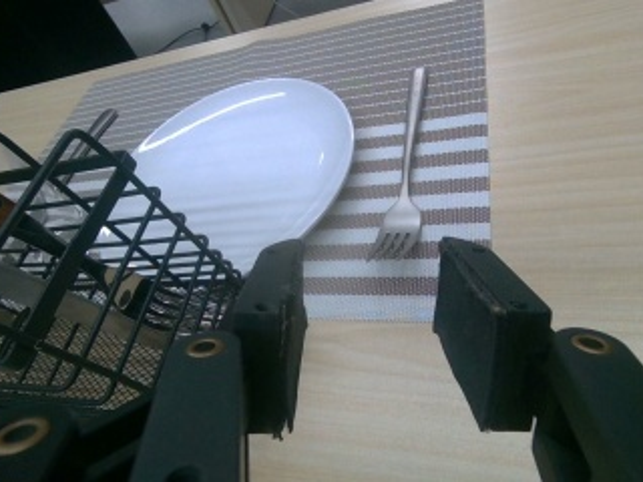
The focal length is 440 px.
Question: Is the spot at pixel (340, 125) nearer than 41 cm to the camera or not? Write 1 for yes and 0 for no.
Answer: 1

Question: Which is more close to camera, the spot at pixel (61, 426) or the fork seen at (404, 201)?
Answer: spot at pixel (61, 426)

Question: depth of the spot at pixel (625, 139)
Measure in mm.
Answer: 240

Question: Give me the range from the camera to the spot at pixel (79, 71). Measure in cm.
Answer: 147.8

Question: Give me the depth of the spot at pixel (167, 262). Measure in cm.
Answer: 18.4

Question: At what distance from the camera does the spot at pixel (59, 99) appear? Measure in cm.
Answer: 54.2

